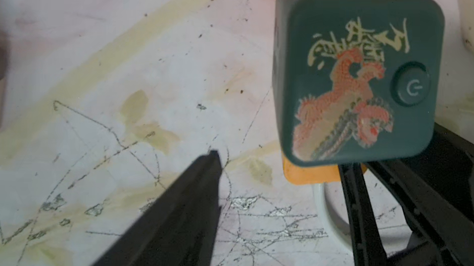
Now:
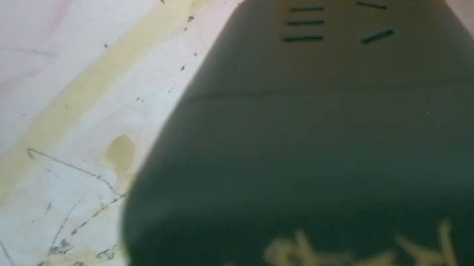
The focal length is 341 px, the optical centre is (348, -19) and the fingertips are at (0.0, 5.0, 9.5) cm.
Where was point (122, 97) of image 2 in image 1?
[147, 57]
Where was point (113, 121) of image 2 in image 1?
[135, 78]
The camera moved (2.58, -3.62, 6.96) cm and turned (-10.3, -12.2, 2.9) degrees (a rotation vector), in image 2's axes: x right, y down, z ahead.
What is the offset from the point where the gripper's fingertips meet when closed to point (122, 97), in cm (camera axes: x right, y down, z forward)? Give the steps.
Same point in image 1: (147, 57)
Lens distortion: small
Without the rotation = (147, 57) rotated by (10.3, 12.2, -2.9) degrees = (241, -2)
Parallax in x = 241 - 122 = 119 px
Pixels from centre = 241 - 348 = -107 px
Depth = (focal length × move right - pixels from centre × move ahead) / parallax = (341 × 2.58 - (-107) × 6.96) / 119 = (879.78 - (-744.72)) / 119 = 1624.5 / 119 = 13.7 cm
Right of the camera ≈ -9.2 cm
Down from the camera ≈ 4.3 cm
Offset = (right, down, depth) - fingertips = (-9.2, 4.3, 13.7) - (0.0, 5.0, 9.5) = (-9.2, -0.7, 4.2) cm
Between the fingers? no
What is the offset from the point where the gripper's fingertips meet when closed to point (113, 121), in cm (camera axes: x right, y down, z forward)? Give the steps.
Same point in image 1: (135, 78)
Lens distortion: small
Without the rotation = (135, 78) rotated by (10.3, 12.2, -2.9) degrees = (233, 16)
Parallax in x = 233 - 113 = 120 px
Pixels from centre = 233 - 348 = -115 px
Depth = (focal length × move right - pixels from centre × move ahead) / parallax = (341 × 2.58 - (-115) × 6.96) / 120 = (879.78 - (-800.4)) / 120 = 1680.18 / 120 = 14.0 cm
Right of the camera ≈ -9.7 cm
Down from the camera ≈ 5.4 cm
Offset = (right, down, depth) - fingertips = (-9.7, 5.4, 14.0) - (0.0, 5.0, 9.5) = (-9.7, 0.4, 4.5) cm
Between the fingers? no
